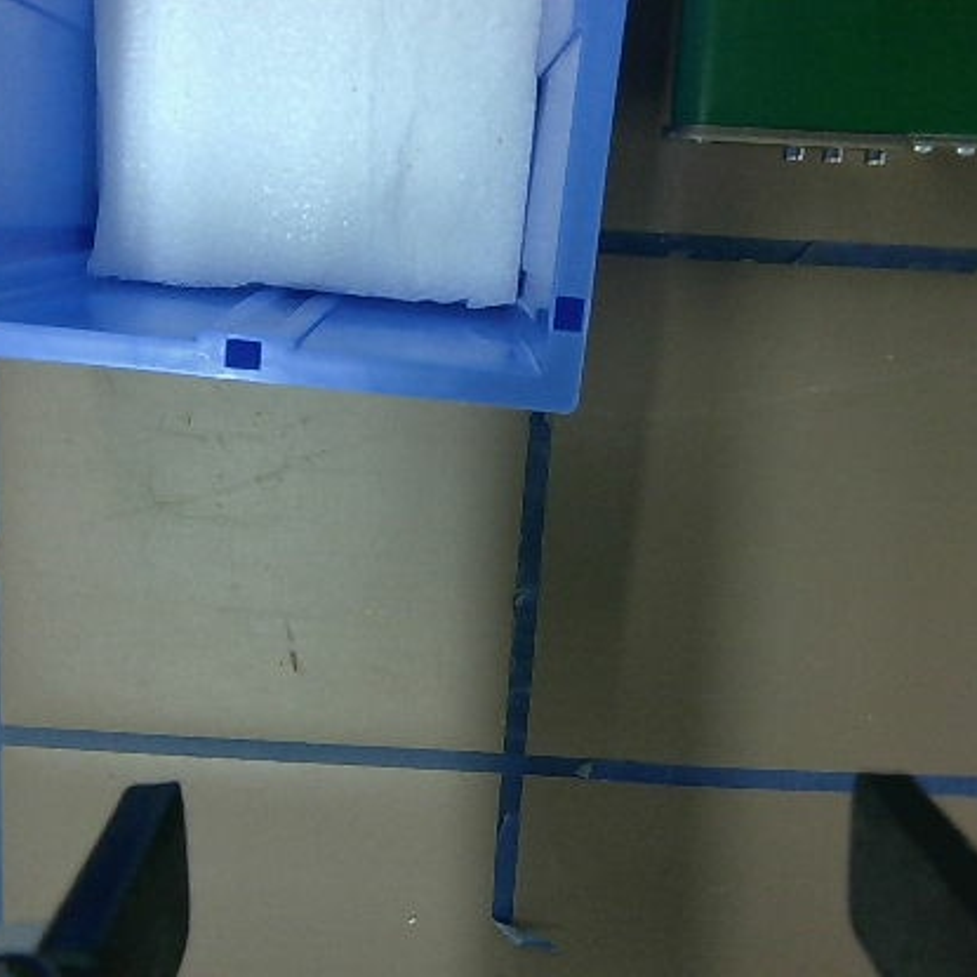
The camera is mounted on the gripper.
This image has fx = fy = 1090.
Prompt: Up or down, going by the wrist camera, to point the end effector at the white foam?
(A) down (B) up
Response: B

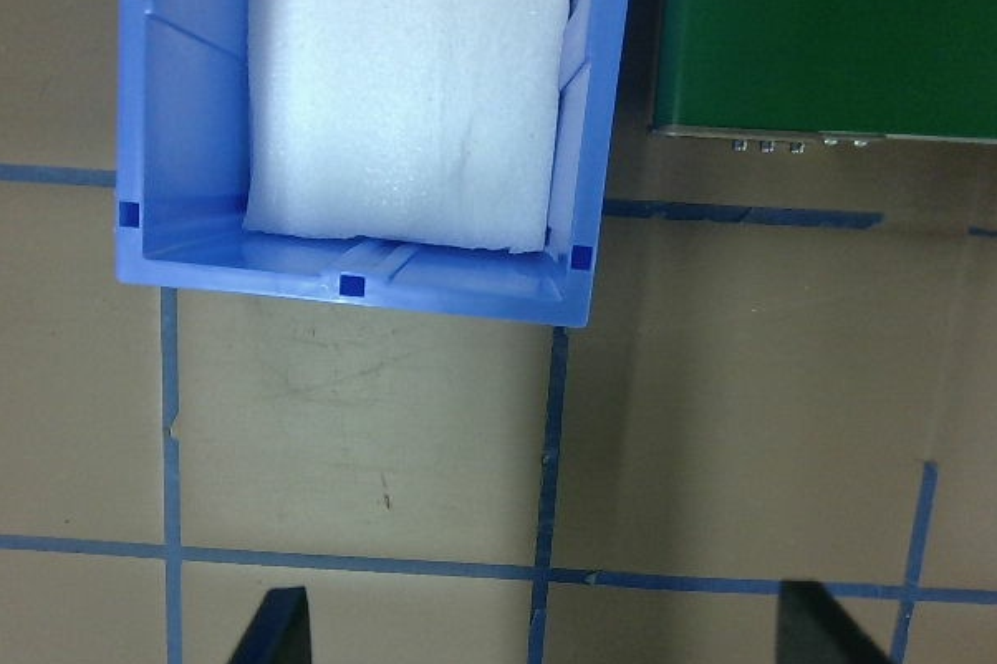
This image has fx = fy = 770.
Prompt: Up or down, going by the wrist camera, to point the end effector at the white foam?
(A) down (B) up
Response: B

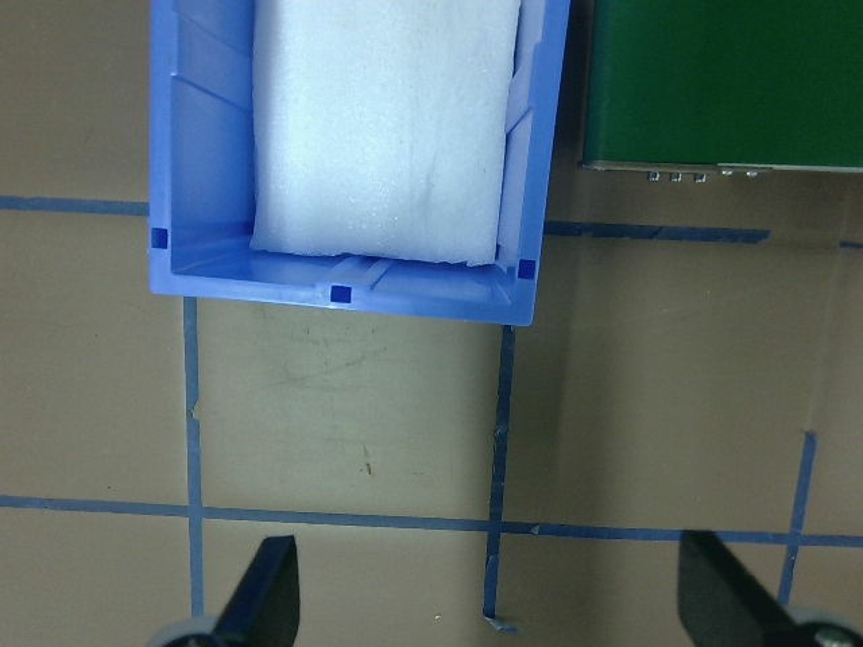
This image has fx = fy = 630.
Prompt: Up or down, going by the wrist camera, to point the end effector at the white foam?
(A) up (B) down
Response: A

